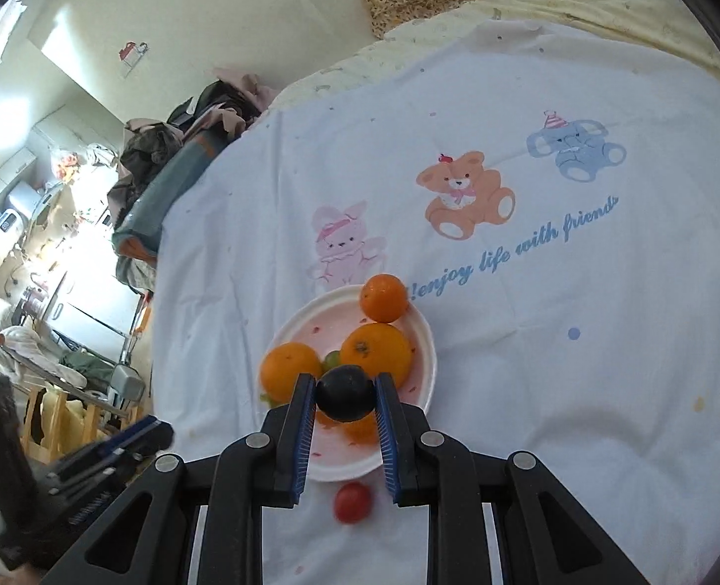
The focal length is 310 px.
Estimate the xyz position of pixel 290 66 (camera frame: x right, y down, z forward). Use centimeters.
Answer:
(-32.4, -112.0, 117.3)

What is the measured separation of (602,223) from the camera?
216 mm

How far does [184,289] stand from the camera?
0.49 metres

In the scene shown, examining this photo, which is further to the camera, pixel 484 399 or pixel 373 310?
pixel 373 310

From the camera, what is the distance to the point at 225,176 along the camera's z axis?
65.0 cm

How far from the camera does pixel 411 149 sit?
0.41 meters

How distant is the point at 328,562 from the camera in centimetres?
18.7

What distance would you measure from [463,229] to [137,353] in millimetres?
2483

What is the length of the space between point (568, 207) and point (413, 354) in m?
0.21

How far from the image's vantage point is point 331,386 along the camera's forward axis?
0.367 feet

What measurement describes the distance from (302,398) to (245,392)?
0.897 feet

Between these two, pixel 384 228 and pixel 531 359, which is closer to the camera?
pixel 531 359

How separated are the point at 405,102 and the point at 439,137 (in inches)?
6.88

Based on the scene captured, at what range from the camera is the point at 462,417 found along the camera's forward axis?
0.21 m

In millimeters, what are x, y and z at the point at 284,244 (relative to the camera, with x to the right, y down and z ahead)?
(-112, -73, 445)

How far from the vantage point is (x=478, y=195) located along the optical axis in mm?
315

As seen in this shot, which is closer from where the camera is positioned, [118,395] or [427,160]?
[427,160]

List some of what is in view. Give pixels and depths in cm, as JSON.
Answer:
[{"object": "red cherry tomato", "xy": [352, 502], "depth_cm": 20.5}]
